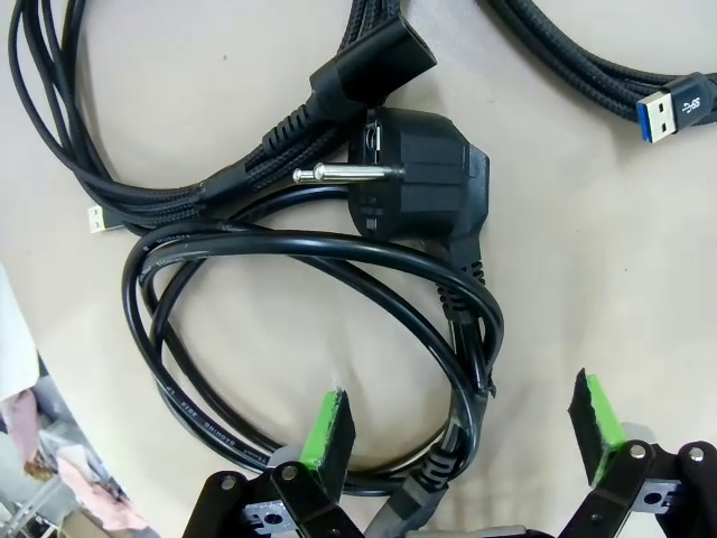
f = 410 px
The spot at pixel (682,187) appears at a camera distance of 0.112 m.
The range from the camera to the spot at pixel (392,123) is 0.099 m.
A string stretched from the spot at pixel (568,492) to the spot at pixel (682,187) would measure 0.157 m.
